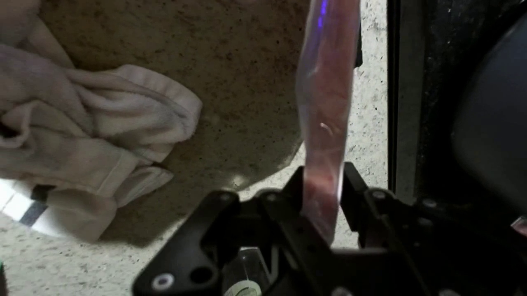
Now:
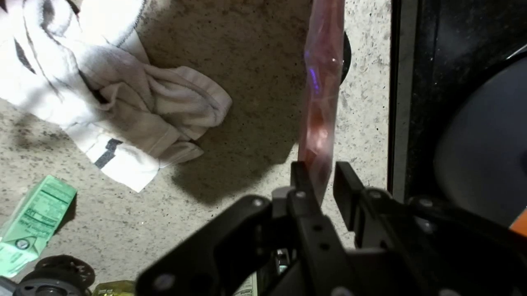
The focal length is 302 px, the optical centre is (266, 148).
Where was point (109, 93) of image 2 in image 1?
[17, 119]
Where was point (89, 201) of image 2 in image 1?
[24, 270]
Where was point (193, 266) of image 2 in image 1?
on the gripper
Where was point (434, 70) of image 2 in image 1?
[448, 25]
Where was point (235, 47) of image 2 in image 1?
[196, 28]
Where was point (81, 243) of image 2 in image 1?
out of view
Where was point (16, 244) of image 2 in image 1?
out of view
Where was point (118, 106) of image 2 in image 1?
[37, 137]
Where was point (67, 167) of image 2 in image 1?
out of view
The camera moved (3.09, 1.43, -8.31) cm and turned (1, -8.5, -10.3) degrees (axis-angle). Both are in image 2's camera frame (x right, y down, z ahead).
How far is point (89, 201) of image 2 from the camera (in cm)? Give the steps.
Match in image 1: (24, 270)
Lens distortion: small
Corrected for the turn = (24, 270) rotated by (-1, 8.5, 10.3) degrees = (73, 226)
Parallax in y = 226 - 201 = 25 px
Pixels from centre = 226 - 148 = 78 px
Depth = (focal length * move down - pixels from centre * move ahead) / parallax = (302 * 1.43 - 78 * (-8.31)) / 25 = (431.86 - (-648.18)) / 25 = 1080.04 / 25 = 43.2 cm
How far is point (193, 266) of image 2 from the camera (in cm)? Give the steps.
Match in image 1: it moves with the camera, so can't triangulate
Depth ≈ 8.7 cm
